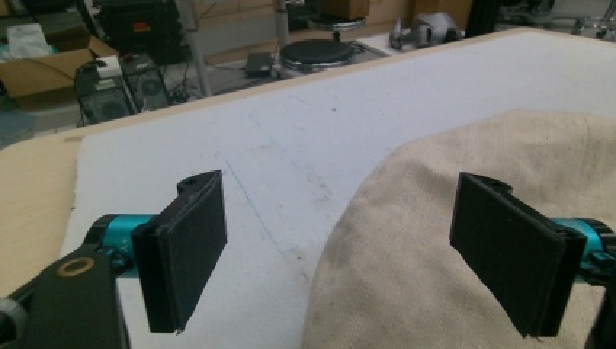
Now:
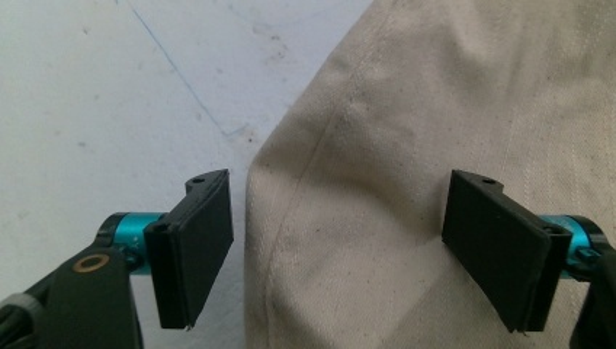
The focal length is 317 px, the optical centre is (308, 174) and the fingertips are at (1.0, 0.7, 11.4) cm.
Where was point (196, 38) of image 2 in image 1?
[267, 182]
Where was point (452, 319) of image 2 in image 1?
out of view
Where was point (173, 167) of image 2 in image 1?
[240, 273]
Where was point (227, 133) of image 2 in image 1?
[282, 251]
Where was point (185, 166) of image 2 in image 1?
[248, 272]
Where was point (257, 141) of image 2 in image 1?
[304, 259]
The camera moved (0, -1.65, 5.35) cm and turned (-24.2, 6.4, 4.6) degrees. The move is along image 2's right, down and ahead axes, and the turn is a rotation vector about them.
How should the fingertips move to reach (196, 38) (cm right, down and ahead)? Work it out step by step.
In image 1: (267, 182)
Lens distortion: small
With the camera's turn undone = (267, 182) rotated by (24.2, -6.4, -4.6) degrees = (220, 45)
Disparity in x = 220 - 196 = 24 px
Pixels from centre = 220 - 308 = -88 px
Depth = (focal length × move right - pixels from centre × move ahead) / disparity = (317 × 0 - (-88) × 5.35) / 24 = (0 - (-470.8)) / 24 = 470.8 / 24 = 19.6 cm
Right of the camera = (x - centre x) × depth / focal length = (196 - 308) × 19.6 / 317 = -6.9 cm
Down from the camera = (y - centre y) × depth / focal length = (38 - 174) × 19.6 / 317 = -8.4 cm
Offset = (right, down, depth) - fingertips = (-6.9, -8.4, 19.6) - (1.0, 0.7, 11.4) = (-7.9, -9.1, 8.2) cm
Between the fingers? no
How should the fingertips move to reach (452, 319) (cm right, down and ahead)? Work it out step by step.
In image 1: out of view, so can't triangulate
Depth ≈ 9.7 cm
Right of the camera = (x - centre x) × depth / focal length = (452 - 308) × 9.7 / 317 = 4.4 cm
Down from the camera = (y - centre y) × depth / focal length = (319 - 174) × 9.7 / 317 = 4.4 cm
Offset = (right, down, depth) - fingertips = (4.4, 4.4, 9.7) - (1.0, 0.7, 11.4) = (3.4, 3.7, -1.7) cm
Between the fingers? no
